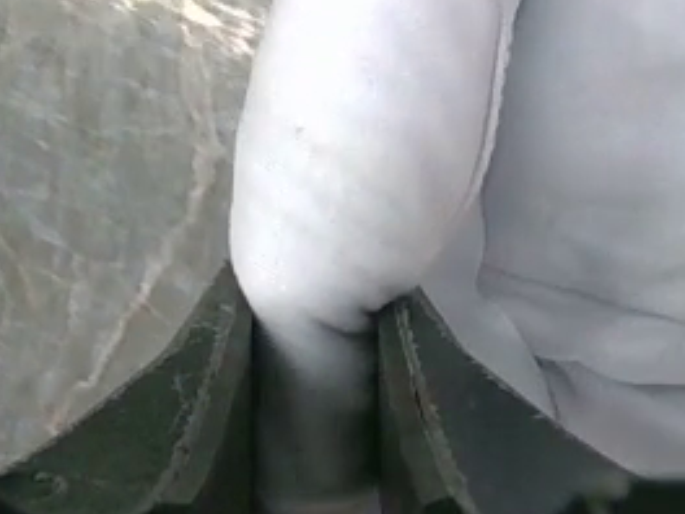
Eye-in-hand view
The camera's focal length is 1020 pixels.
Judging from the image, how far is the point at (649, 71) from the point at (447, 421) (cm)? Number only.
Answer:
5.9
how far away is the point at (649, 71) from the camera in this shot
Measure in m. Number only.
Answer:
0.128
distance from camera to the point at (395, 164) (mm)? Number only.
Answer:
113
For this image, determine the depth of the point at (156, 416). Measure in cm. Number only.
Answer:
9.6
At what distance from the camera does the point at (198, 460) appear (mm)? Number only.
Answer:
88
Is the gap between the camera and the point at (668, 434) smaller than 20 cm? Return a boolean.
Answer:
True
